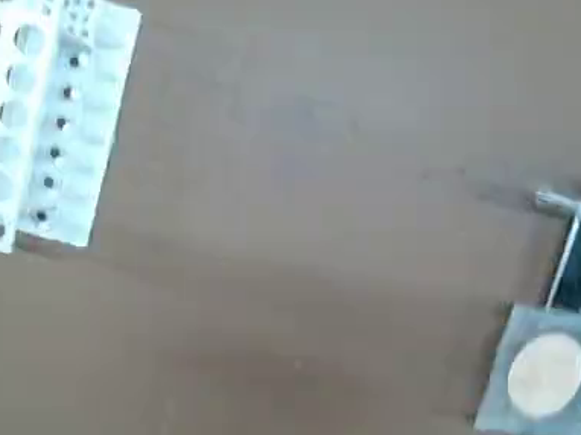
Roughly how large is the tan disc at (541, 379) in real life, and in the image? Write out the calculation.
Physical size: about 8.3 cm
Opposite edges: (518, 407), (576, 340)
Size in pixels = sqrt((576 - 518)^2 + (407 - 340)^2) = 89 px
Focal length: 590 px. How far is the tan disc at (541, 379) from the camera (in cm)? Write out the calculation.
Depth = focal length * physical size / size in pixels = 590 * 8.3 / 89 = 55.0 cm
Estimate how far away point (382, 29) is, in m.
0.518
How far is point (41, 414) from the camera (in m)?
0.598
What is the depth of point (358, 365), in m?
0.578
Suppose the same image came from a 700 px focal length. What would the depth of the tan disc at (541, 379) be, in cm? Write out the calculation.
Depth = focal length * physical size / size in pixels = 700 * 8.3 / 89 = 65.3 cm
